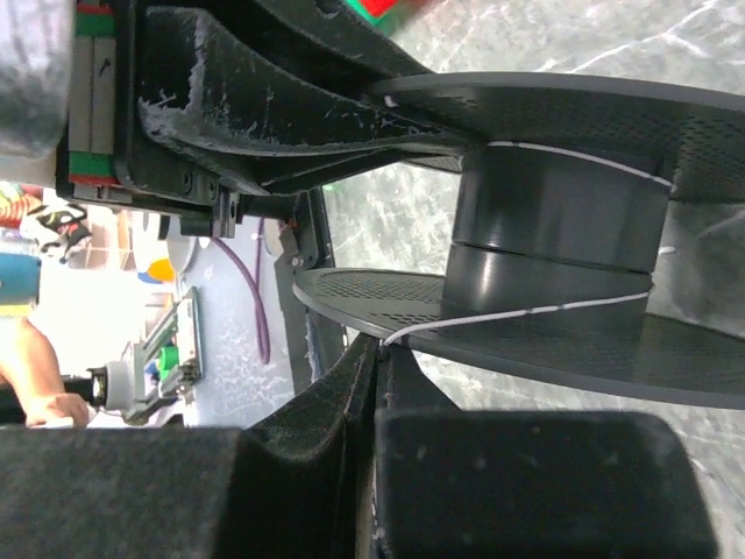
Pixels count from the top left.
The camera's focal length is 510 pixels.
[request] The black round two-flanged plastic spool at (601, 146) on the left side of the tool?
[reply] No
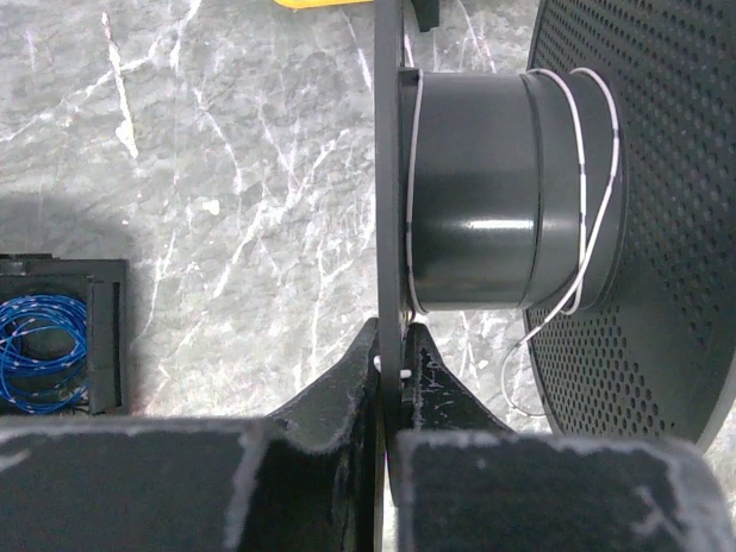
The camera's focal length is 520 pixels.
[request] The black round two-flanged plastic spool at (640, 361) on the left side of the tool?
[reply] No
